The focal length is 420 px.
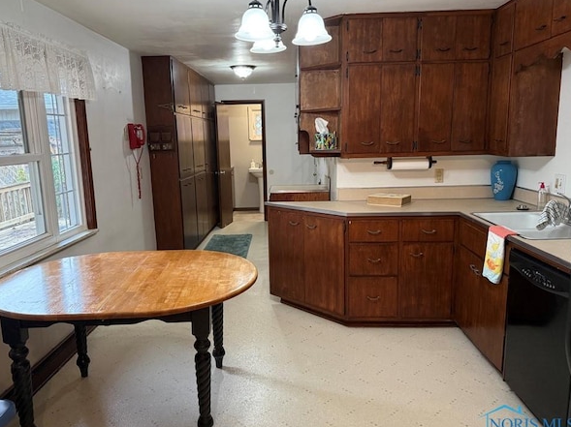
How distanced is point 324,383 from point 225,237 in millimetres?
3922

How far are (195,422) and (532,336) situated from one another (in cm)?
175

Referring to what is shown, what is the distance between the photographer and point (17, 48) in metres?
2.37

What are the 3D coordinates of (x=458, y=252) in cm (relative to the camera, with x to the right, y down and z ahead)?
(123, 28, 303)

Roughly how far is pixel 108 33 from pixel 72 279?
234cm

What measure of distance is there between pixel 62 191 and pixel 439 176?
3.03 meters

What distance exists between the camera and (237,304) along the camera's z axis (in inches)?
145

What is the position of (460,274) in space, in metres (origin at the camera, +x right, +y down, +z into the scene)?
(1.24, 0.43, 3.01)

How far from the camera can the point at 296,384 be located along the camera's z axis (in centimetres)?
247

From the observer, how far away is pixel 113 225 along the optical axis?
12.2 ft

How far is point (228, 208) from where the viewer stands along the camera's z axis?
7.21 metres

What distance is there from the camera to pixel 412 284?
312cm

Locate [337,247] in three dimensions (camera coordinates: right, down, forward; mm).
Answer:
(392, 255, 3170)

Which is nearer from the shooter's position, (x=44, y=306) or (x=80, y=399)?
(x=44, y=306)

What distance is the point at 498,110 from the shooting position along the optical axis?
3161mm

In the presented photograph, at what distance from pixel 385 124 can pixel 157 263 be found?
2.05 m

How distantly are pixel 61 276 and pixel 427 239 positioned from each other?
93.0 inches

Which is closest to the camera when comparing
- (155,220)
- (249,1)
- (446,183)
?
(249,1)

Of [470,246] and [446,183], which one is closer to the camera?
[470,246]

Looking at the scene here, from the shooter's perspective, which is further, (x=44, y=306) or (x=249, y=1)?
(x=249, y=1)

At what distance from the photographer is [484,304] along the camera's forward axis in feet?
8.68

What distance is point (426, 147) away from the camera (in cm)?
337

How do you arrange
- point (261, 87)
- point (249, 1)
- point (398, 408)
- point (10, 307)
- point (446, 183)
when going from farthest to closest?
point (261, 87) → point (446, 183) → point (249, 1) → point (398, 408) → point (10, 307)
